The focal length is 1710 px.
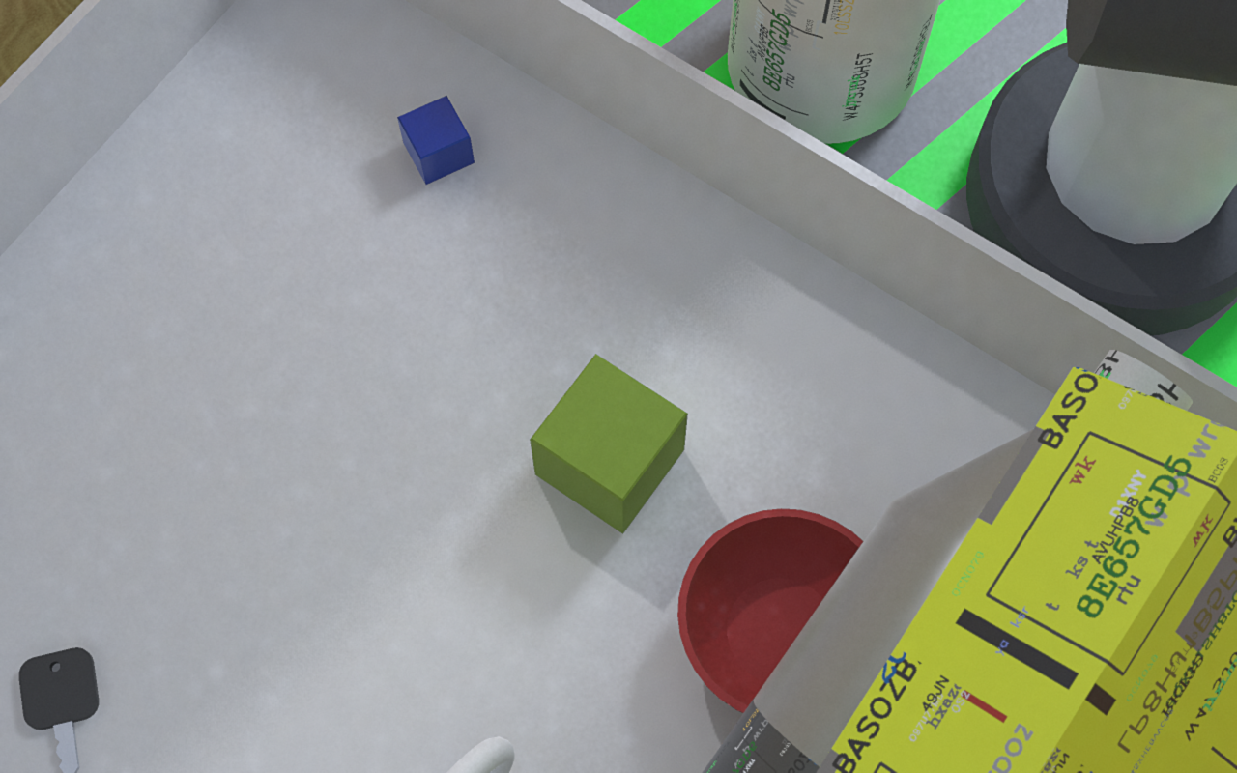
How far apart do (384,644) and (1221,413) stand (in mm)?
322

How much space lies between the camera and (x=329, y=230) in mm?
717

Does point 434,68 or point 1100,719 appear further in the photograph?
point 434,68

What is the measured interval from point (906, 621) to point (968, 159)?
0.29m

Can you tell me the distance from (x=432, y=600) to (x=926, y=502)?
21.8cm

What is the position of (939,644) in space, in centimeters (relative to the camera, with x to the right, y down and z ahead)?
(8.2, 6.6, 43.6)

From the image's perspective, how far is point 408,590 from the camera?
0.66m

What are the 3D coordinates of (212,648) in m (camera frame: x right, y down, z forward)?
(-0.155, 0.100, 0.651)

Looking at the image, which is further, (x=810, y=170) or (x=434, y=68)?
(x=434, y=68)

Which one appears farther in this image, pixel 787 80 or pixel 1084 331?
pixel 787 80

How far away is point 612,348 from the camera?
0.70 metres

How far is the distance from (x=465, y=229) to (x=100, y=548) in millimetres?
195

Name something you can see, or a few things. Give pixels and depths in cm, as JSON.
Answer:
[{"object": "cube", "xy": [436, 139], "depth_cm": 70.7}]

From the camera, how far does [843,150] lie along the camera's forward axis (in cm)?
73.4

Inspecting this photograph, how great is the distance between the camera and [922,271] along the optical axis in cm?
67.2

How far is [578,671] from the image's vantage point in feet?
2.12

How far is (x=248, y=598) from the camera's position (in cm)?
65.9

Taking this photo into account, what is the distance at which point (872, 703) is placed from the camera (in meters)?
0.44
